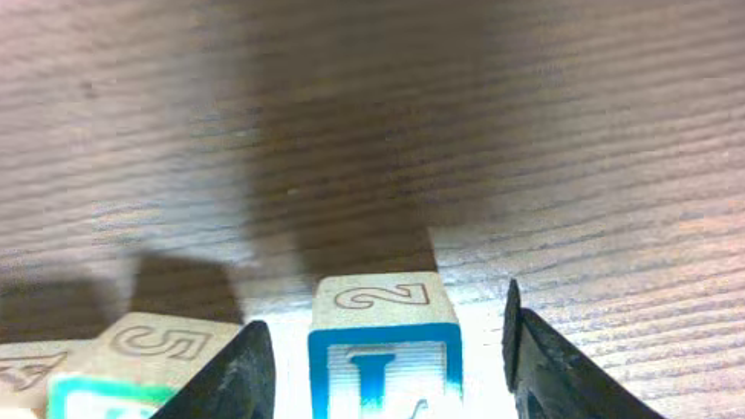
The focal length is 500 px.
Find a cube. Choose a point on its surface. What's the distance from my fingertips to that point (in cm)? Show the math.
Where the fingertips would meet: pixel (379, 362), depth ≈ 9.5 cm
Cube: pixel (383, 341), depth ≈ 9.3 cm
Forward = object depth − fingertip depth = 9.3 − 9.5 = -0.2 cm
Right of the fingertips ≈ 0.1 cm
Down from the fingertips ≈ -0.4 cm
Total distance = √(forward² + right² + down²) = √((-0.2)² + 0.1² + (-0.4)²) = 0.5 cm
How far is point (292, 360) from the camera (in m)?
0.13
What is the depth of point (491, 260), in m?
0.12
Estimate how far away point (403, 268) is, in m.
0.12
